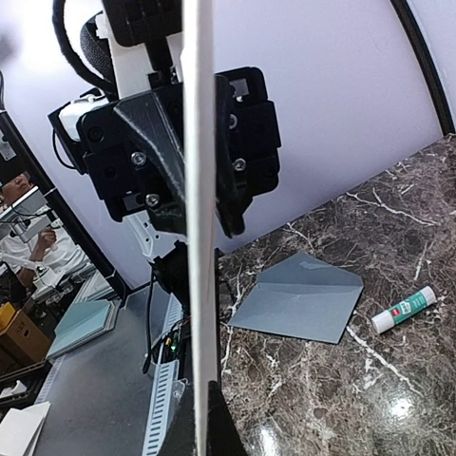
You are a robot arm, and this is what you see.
How much more must the gripper move forward for its fingers to be level with the teal-and-white glue stick?
(A) 20.6 centimeters (B) 11.3 centimeters (C) 37.7 centimeters
A
lateral offset of the teal-and-white glue stick from the gripper fingers?
(A) right by 28.0 centimeters (B) left by 28.0 centimeters
A
